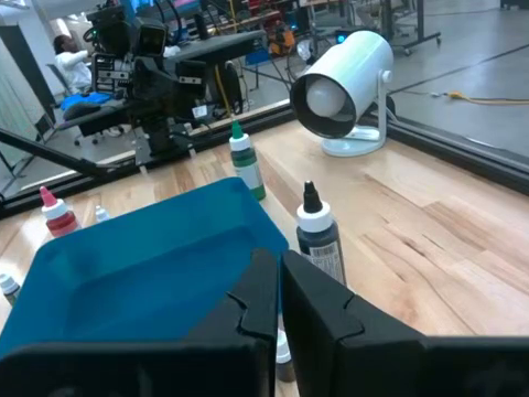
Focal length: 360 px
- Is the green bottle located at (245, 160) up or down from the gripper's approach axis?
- down
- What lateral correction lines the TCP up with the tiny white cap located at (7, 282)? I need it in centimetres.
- 29.5 centimetres to the left
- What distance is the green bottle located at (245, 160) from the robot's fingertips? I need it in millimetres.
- 387 millimetres
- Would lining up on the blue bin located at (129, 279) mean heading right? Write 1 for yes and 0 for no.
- 0
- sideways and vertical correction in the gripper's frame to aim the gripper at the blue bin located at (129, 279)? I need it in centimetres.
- 14.8 centimetres to the left, 18.7 centimetres down
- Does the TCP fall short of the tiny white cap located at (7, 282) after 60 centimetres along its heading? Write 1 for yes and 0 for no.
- 0
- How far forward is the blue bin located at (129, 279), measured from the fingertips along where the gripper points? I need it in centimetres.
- 27.7 centimetres
